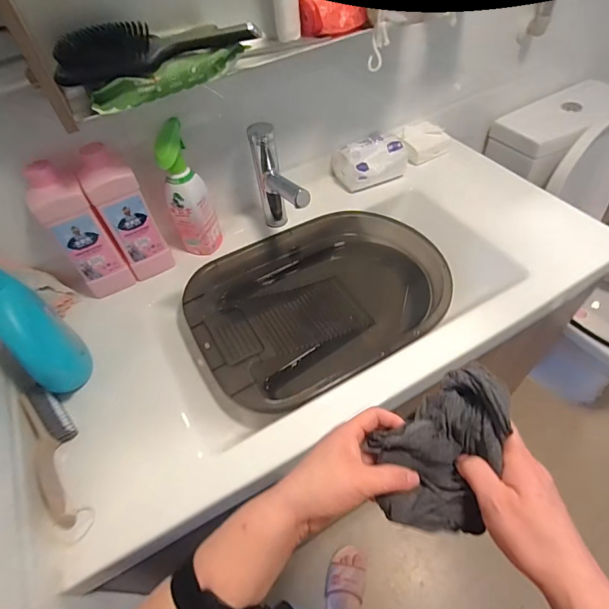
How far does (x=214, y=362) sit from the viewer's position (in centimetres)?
61.5

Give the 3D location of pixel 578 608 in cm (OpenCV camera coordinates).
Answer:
(17.6, 19.6, 25.0)

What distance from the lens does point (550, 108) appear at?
1103 millimetres

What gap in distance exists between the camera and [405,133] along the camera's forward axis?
3.039 ft

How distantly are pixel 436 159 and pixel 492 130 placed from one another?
0.325 metres

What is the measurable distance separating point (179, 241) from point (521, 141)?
92.4cm

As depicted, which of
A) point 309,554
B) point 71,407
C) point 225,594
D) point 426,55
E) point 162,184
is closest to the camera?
point 225,594

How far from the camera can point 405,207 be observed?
852mm

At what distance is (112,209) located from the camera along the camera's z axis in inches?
24.47

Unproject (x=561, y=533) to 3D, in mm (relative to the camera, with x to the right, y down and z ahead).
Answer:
(177, 158, 268)

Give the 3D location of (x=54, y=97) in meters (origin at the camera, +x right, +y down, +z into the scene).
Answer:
(-0.296, -0.245, 0.462)

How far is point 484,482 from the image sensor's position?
29.9 cm

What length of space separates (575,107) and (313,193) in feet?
2.652

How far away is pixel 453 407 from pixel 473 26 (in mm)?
902

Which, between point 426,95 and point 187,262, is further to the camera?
point 426,95

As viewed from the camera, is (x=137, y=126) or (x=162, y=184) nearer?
(x=137, y=126)

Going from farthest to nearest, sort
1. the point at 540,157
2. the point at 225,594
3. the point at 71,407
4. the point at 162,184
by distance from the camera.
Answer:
the point at 540,157
the point at 162,184
the point at 71,407
the point at 225,594

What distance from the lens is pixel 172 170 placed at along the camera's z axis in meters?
0.637

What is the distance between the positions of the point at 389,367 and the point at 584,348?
0.703 metres

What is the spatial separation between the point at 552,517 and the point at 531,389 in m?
1.513

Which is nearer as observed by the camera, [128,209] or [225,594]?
[225,594]

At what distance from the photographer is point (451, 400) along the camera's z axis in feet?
1.111

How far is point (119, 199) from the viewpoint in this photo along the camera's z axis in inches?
24.24
